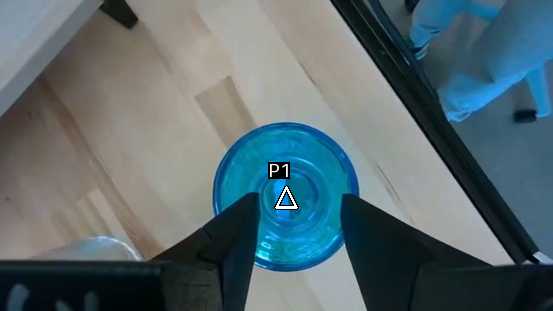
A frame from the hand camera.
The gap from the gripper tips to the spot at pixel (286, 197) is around 0.7 inches.
